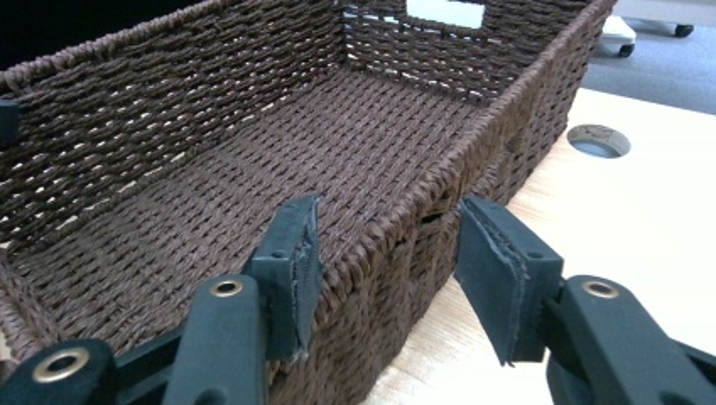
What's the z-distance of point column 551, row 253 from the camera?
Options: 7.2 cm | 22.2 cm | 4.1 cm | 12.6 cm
7.2 cm
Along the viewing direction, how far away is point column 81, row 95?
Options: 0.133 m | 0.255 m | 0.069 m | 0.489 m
0.255 m
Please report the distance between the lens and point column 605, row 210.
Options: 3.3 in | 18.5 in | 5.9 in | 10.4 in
10.4 in
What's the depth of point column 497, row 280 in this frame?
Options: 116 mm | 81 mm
81 mm
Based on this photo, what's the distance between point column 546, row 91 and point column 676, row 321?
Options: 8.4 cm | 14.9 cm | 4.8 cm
14.9 cm
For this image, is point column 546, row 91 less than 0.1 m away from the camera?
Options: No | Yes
No
